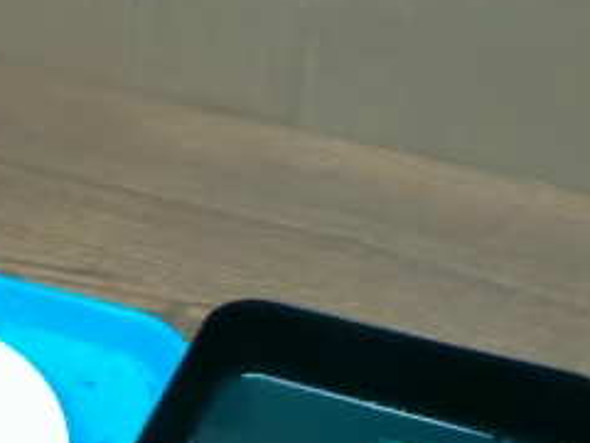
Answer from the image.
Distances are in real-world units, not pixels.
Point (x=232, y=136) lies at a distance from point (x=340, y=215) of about 13 cm.
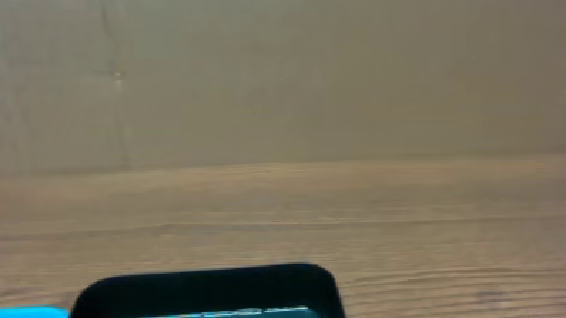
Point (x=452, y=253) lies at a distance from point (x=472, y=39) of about 30 cm.
